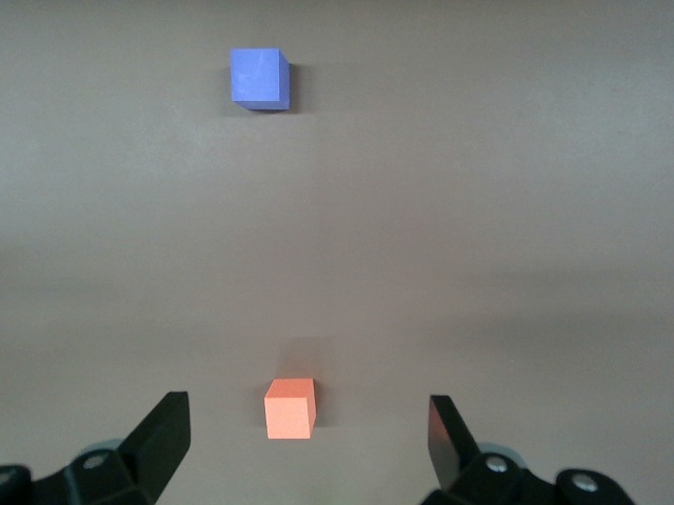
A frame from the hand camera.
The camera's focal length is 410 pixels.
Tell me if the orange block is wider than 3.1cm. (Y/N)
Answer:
Y
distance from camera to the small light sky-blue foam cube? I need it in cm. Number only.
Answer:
48.6
